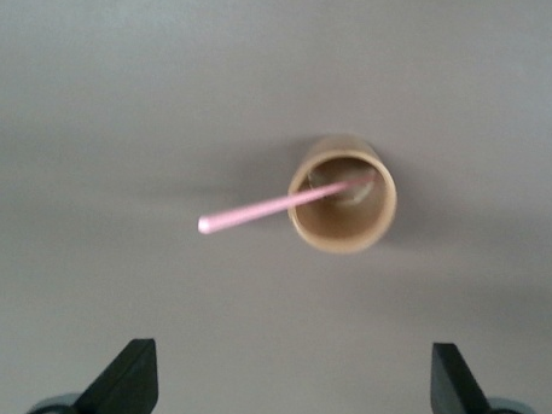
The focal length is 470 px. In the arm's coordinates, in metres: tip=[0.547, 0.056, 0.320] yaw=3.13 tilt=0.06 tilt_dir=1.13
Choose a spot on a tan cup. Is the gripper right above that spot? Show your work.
Tan cup: pixel (341, 223)
Where the gripper would land: (323, 188)
Offset right in the image: about 0.017 m
Offset up in the image: about -0.019 m
Image right, in the arm's axes = (cos(yaw), sin(yaw)) = (cos(3.13), sin(3.13)) = (-1.000, 0.012)
Image up, in the arm's axes = (-sin(yaw), cos(yaw)) = (-0.012, -1.000)
Move = offset right * image right + offset up * image up = 0.017 * (-1.000, 0.012) + (-0.019) * (-0.012, -1.000) = (-0.017, 0.019) m
Target = tip + move = (0.547, 0.056) + (-0.017, 0.019) = (0.530, 0.075) m
Distance to move = sqrt((-0.017)^2 + 0.019^2) = 0.025 m
Lined up (within 0.02 m)? 0.025 >= 0.02, so no
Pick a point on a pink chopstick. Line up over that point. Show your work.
Pink chopstick: pixel (231, 217)
Where the gripper would land: (323, 188)
Offset right in the image: about -0.050 m
Offset up in the image: about 0.018 m, after correcting for the viewing angle (in raw pixels, the point is below the landing spot)
Image right, in the arm's axes = (cos(yaw), sin(yaw)) = (cos(3.13), sin(3.13)) = (-1.000, 0.012)
Image up, in the arm's axes = (-sin(yaw), cos(yaw)) = (-0.012, -1.000)
Move = offset right * image right + offset up * image up = -0.050 * (-1.000, 0.012) + 0.018 * (-0.012, -1.000) = (0.050, -0.019) m
Target = tip + move = (0.547, 0.056) + (0.050, -0.019) = (0.597, 0.037) m
Distance to move = sqrt(0.050^2 + (-0.019)^2) = 0.053 m
Already lined up (within 0.02 m)? 0.053 >= 0.02, so no
